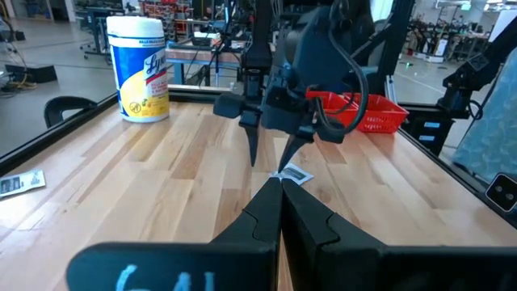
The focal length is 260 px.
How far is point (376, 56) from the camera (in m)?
0.73
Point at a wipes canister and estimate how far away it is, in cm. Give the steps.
Location: (135, 32)
Edges: (134, 17), (142, 121)
Apparent span = √((142 − 134)² + (121 − 17)²) = 104 px
Physical span ≈ 21.0 cm
Depth = focal length × physical span / apparent span = 260 × 21.0 / 104 = 52.5 cm
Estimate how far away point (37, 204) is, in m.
0.33
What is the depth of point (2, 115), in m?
2.45
